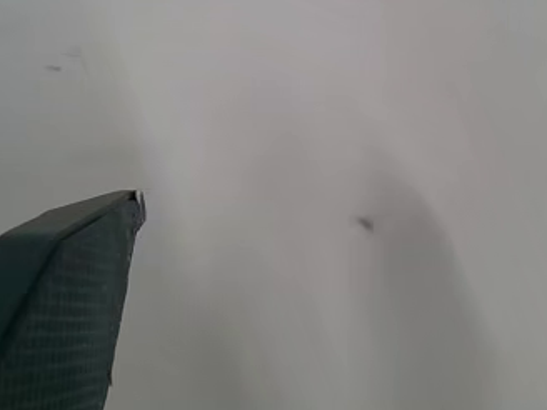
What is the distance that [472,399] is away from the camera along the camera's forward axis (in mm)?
129

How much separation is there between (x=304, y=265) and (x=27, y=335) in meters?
0.087

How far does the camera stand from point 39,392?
7.1 centimetres

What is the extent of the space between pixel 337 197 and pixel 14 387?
4.08 inches

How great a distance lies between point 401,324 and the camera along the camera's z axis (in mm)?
140

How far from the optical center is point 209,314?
14.4 cm

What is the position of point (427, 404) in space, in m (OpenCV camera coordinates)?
(0.031, 0.039, 0.130)

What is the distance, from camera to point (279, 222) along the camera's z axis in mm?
157

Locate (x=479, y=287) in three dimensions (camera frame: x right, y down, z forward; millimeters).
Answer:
(45, 18, 142)

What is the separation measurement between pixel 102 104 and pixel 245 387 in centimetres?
8.9

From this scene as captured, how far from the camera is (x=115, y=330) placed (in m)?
0.097

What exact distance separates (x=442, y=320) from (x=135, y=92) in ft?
0.335

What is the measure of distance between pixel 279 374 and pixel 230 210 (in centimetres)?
4.2

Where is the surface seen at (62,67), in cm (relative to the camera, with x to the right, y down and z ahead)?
(-5.9, -3.9, 19.0)

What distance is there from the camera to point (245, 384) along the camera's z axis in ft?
0.444

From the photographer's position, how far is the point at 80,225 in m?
0.085

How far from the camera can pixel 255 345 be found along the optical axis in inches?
5.52
